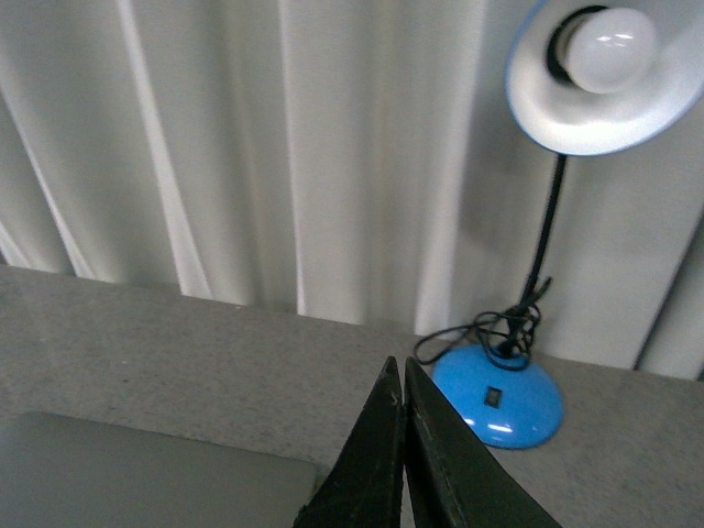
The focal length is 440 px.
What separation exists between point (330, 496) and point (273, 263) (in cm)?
55.5

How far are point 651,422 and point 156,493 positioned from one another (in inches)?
19.36

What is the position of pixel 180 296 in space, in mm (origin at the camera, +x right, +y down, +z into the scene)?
(-245, 39, 624)

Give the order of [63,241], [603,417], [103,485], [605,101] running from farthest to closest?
[63,241] → [603,417] → [103,485] → [605,101]

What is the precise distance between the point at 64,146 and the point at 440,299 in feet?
1.622

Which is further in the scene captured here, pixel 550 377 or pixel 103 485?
pixel 550 377

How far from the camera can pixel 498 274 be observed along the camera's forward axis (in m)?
0.525

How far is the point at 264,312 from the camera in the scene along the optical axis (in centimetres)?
59.8

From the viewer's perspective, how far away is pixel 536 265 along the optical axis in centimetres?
43.2

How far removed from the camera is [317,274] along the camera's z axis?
1.799ft

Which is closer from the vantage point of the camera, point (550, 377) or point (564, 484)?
point (564, 484)

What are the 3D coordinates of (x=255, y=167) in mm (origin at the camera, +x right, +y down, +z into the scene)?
(-119, -125, 538)

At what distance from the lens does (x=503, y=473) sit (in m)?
0.066

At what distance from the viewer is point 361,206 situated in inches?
19.28

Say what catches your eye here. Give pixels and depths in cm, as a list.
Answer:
- white bulb [606, 50]: 26.0 cm

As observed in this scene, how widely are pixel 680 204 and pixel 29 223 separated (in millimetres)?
808

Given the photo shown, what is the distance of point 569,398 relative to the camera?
1.588 ft

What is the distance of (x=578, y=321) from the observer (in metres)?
0.507
